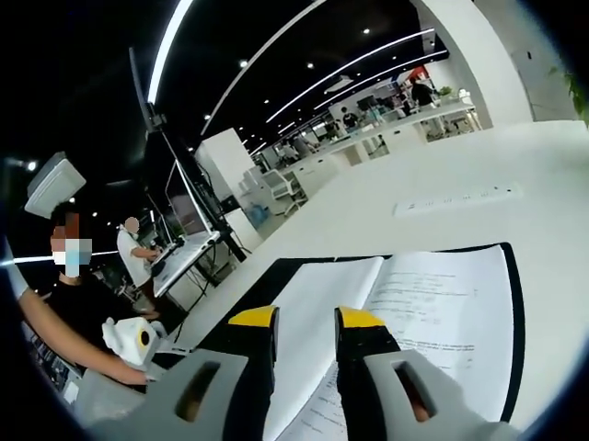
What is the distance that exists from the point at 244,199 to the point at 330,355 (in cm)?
444.4

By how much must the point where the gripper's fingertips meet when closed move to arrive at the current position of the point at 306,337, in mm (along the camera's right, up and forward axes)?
(0, -84, 95)

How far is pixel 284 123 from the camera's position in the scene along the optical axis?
5.299 meters

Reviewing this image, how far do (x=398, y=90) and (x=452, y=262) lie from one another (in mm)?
5122

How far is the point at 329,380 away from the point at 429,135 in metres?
4.405

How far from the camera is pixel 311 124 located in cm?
509.9

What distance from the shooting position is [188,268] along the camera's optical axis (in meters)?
0.449

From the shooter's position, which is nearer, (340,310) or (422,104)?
(340,310)

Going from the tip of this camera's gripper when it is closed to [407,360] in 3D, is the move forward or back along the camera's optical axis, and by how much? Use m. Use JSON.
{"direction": "back", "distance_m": 0.069}

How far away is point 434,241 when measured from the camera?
9.83 inches

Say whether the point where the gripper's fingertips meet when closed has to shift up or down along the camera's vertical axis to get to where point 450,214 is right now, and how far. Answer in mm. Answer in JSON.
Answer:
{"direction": "up", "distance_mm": 80}

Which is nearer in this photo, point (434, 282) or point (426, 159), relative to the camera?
point (434, 282)

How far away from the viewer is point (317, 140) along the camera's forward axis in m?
5.206

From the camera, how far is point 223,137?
428.4 centimetres

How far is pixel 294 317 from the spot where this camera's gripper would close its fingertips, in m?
0.166

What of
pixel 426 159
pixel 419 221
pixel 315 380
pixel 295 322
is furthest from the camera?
pixel 426 159

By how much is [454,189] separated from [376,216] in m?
0.195

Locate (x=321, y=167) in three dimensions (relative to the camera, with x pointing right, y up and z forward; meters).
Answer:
(0.261, 0.800, 2.642)

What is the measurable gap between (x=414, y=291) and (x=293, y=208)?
3.418 metres

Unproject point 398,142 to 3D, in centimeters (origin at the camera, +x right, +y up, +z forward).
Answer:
(108.5, 92.7, 187.2)

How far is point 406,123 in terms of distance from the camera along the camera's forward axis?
5.673 ft

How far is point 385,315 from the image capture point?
0.182 metres

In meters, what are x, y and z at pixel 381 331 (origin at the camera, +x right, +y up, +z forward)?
(0.041, -0.056, 0.084)

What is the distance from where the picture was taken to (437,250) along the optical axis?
23.3cm

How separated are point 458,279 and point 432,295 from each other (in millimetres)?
39

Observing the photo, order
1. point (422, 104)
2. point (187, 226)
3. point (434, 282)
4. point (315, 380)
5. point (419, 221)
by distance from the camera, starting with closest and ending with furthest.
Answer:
point (315, 380)
point (434, 282)
point (419, 221)
point (187, 226)
point (422, 104)
